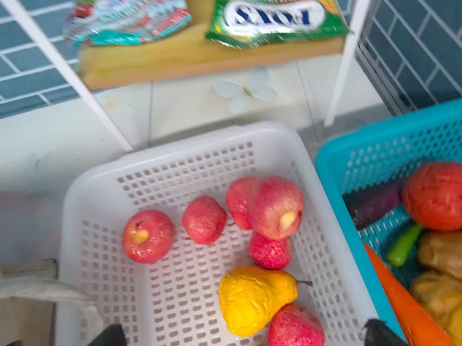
Input: Should the gripper translate right or left in the image frame to decrease separation from the apple?
Output: right
Input: As pictured, is the pear to the right or the left of the gripper fingers?
Output: right
